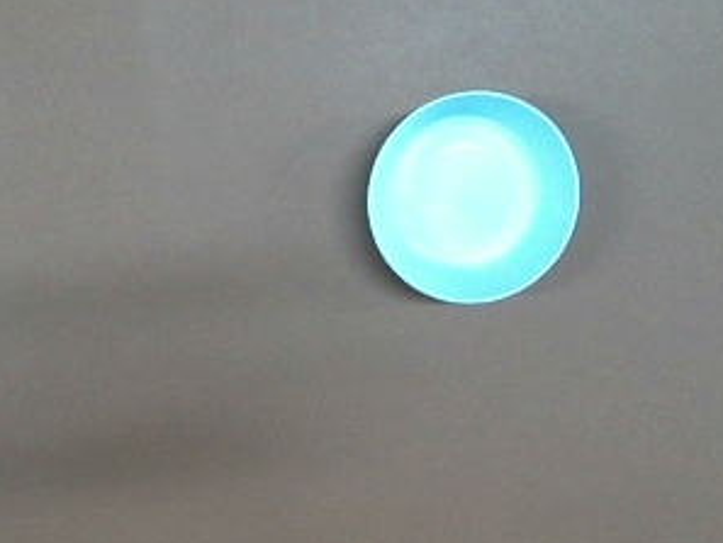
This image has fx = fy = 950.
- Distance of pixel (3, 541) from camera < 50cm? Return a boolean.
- false
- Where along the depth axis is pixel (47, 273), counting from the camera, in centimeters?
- about 58.6cm
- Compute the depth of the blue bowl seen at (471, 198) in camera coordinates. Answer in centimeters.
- about 58.5cm
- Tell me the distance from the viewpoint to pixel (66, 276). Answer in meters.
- about 0.586m
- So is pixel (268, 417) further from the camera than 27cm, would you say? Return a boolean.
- true
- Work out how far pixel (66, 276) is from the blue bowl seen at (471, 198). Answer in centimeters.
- about 25.6cm
